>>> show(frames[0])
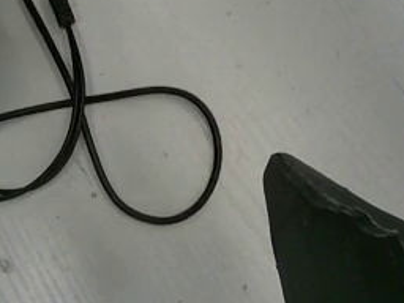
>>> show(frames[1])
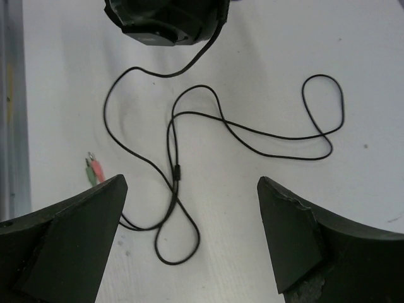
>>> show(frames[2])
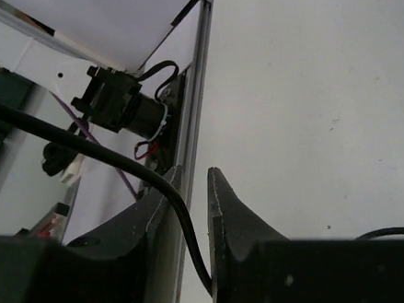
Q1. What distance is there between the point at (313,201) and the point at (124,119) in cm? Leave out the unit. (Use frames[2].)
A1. 33.6

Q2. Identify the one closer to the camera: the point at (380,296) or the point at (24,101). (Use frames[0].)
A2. point at (380,296)

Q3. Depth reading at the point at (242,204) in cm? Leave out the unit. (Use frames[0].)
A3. 26.4

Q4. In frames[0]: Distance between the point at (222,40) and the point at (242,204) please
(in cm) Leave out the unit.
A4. 7.1

